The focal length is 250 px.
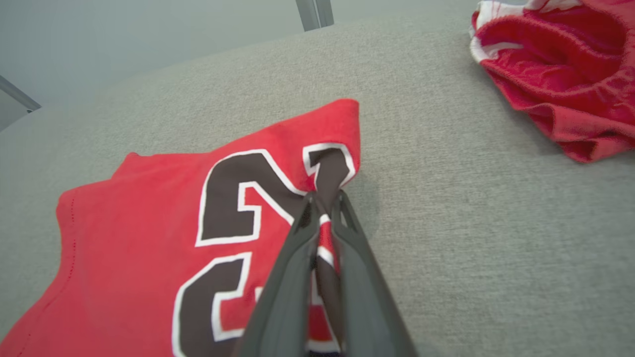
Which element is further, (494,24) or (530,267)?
(494,24)

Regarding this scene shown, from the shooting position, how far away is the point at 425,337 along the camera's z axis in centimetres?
11.0

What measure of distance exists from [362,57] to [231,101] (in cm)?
13.5

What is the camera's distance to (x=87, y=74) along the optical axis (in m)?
0.70

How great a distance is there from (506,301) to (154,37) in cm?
81.7

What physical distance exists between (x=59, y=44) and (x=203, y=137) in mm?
793

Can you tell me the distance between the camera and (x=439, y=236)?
130mm

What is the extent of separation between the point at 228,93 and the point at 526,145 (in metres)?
0.25

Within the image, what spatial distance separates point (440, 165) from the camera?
0.15m

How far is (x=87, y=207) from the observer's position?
6.42 inches

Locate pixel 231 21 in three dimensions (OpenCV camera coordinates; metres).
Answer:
(-0.204, -0.370, 0.570)

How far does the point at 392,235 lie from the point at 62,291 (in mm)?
204

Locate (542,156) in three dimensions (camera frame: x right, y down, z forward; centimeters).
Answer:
(13.2, -1.2, 14.0)

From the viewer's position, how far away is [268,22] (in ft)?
1.87

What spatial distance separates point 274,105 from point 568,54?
21.0 cm

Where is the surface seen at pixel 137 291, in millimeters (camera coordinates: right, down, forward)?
(-96, 60, 126)

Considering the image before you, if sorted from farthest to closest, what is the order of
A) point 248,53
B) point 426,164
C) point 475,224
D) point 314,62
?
point 248,53, point 314,62, point 426,164, point 475,224

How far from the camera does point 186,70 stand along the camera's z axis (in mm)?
326

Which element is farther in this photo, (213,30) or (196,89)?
(213,30)

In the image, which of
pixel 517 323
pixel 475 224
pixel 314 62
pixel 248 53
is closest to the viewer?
pixel 517 323

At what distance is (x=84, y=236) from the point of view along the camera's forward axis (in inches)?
6.10

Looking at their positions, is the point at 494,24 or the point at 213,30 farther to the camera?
the point at 213,30

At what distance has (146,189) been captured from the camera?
0.524 ft
